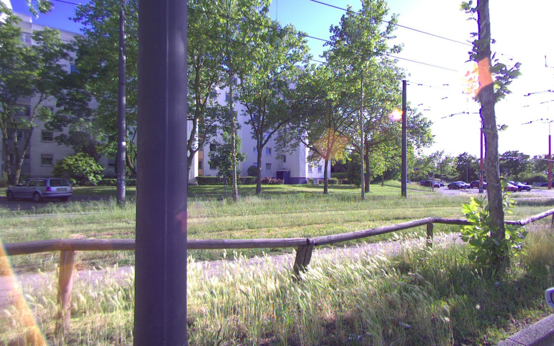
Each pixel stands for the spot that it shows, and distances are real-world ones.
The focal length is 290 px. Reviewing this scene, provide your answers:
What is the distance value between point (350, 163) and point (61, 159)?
39979 millimetres

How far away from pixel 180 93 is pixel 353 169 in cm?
4960

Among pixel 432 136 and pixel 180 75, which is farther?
pixel 432 136

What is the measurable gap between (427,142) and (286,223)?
99.1 feet

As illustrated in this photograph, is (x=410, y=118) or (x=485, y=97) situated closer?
(x=485, y=97)

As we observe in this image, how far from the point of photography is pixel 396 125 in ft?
95.2

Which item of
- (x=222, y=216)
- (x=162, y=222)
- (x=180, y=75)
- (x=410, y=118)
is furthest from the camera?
(x=410, y=118)

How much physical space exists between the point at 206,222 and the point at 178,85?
6.73 metres

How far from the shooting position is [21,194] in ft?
58.5

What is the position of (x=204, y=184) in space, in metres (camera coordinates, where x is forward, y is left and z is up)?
(35.93, 8.91, -1.34)

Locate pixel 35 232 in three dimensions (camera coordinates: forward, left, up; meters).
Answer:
(6.48, 5.38, -1.28)

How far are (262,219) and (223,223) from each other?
4.18 feet

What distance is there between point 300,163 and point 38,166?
36906mm

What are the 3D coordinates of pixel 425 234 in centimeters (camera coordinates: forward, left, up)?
(745, -380, -151)

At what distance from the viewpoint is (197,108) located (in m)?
21.4

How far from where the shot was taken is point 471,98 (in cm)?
464

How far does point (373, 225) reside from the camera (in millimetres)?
8232

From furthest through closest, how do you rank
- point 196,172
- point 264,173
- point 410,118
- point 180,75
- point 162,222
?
point 264,173 → point 196,172 → point 410,118 → point 162,222 → point 180,75

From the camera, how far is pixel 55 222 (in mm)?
8525

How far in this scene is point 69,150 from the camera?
3614 centimetres

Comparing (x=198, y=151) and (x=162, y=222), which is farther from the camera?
(x=198, y=151)

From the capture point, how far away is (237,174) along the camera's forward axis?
43736mm

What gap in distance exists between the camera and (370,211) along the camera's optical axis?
1105 cm
